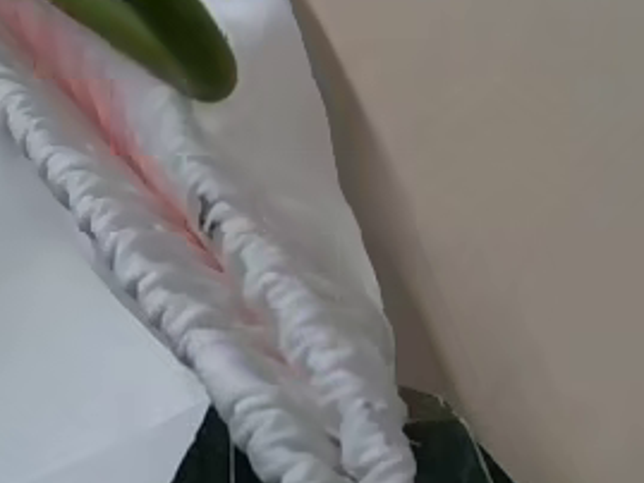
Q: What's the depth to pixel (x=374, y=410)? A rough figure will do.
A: 0.07 metres.
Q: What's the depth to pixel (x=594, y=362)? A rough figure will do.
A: 0.16 metres.
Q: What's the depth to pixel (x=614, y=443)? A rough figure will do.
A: 0.15 metres.
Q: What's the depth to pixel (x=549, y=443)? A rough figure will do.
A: 0.15 metres.
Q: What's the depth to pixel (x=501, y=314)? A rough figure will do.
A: 0.17 metres.
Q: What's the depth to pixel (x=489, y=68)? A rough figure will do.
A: 0.19 metres.
